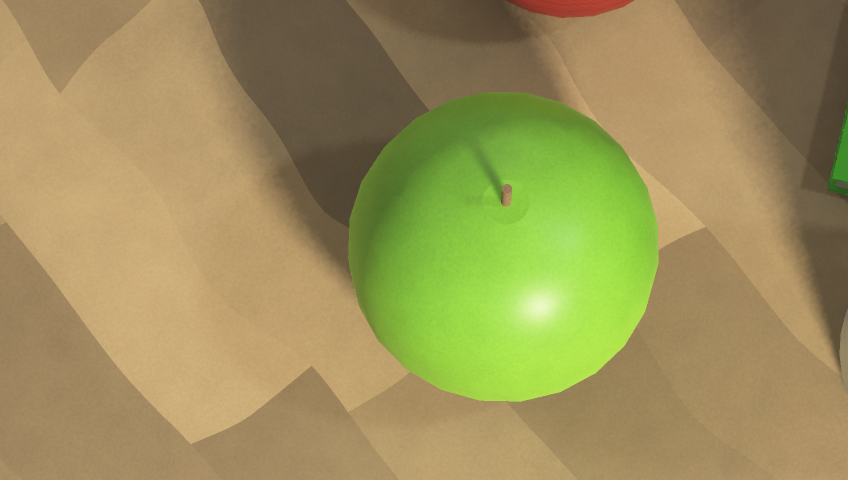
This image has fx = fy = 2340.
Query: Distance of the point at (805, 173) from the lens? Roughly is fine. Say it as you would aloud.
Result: six hundred sixty-two millimetres
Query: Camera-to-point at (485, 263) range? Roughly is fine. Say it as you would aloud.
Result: five hundred seventy-eight millimetres
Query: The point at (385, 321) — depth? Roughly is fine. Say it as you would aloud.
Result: five hundred ninety-eight millimetres
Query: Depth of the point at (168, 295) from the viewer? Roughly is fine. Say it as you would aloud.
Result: six hundred fifty-three millimetres
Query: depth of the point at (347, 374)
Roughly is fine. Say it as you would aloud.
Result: six hundred forty-six millimetres
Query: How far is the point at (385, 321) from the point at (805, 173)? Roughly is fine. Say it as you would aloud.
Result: one hundred forty millimetres
